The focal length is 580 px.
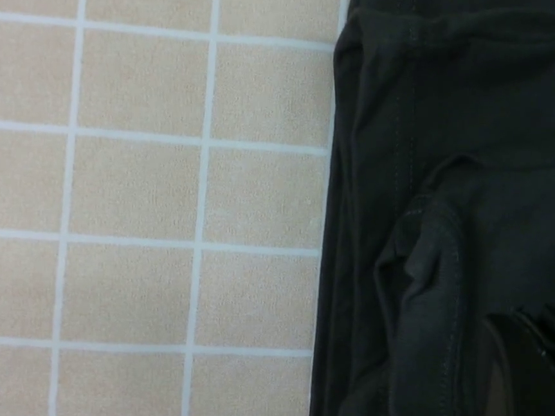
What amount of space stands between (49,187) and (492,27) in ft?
0.567

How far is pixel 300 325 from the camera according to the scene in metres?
0.223

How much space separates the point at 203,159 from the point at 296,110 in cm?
4.0

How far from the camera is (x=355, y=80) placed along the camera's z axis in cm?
21.7

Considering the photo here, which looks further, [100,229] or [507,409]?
[100,229]

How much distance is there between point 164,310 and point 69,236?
0.044 meters

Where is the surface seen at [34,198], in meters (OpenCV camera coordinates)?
(-0.088, -0.003, 0.217)

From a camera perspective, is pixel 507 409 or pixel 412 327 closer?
pixel 507 409

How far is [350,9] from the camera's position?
0.217m

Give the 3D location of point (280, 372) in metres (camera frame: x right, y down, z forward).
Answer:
(0.001, 0.063, 0.223)

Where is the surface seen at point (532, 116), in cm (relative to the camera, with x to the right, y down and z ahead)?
(9.7, -3.5, 21.8)

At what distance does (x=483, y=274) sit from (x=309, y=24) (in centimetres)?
11.5

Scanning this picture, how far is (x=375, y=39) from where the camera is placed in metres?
0.215

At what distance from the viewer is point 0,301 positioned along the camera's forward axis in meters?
0.218

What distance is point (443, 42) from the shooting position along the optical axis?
8.45 inches

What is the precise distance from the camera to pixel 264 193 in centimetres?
22.0

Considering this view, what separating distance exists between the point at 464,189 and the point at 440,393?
0.255ft

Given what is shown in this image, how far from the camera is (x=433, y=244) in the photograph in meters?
0.216

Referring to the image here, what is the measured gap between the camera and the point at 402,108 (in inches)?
8.51

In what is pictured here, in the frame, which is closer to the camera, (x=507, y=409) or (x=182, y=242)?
(x=507, y=409)

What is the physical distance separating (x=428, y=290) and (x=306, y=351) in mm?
52
